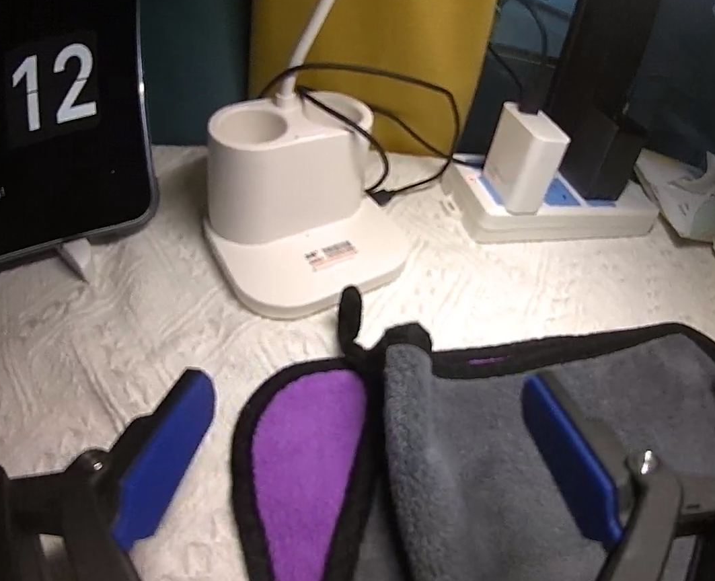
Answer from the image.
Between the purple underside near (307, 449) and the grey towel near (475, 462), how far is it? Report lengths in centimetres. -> My estimate is 6.6 centimetres.
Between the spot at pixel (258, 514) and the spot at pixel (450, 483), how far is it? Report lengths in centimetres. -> My estimate is 6.9 centimetres.
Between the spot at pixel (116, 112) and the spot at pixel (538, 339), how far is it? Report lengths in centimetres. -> My estimate is 25.7 centimetres.
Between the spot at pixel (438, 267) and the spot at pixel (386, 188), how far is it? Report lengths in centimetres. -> My estimate is 7.2 centimetres.
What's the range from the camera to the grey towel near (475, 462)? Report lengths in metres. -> I'd say 0.148 metres.
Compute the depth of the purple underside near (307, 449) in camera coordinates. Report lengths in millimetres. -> That's 152 millimetres.
